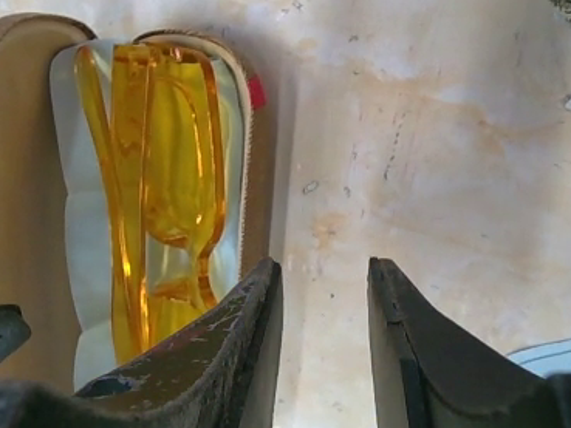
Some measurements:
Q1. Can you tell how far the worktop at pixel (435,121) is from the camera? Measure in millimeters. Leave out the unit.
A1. 173

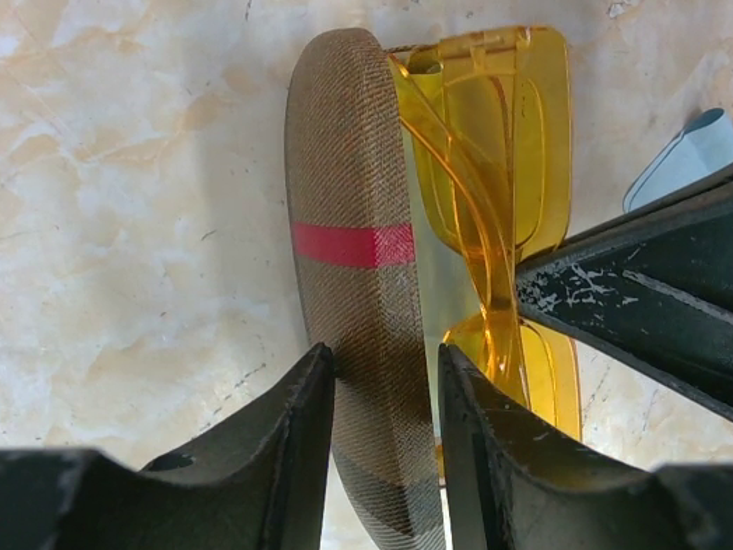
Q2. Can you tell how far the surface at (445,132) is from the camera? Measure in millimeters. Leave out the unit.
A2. 161

